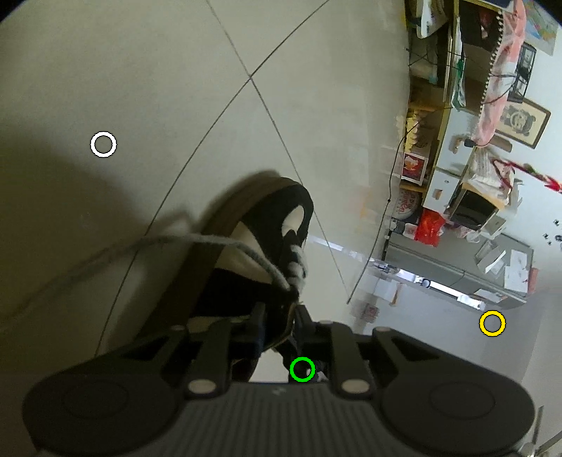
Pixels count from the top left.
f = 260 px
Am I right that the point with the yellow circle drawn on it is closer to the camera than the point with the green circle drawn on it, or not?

no

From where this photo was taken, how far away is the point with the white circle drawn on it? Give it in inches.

4.0

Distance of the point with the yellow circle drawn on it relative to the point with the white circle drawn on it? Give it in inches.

162.2

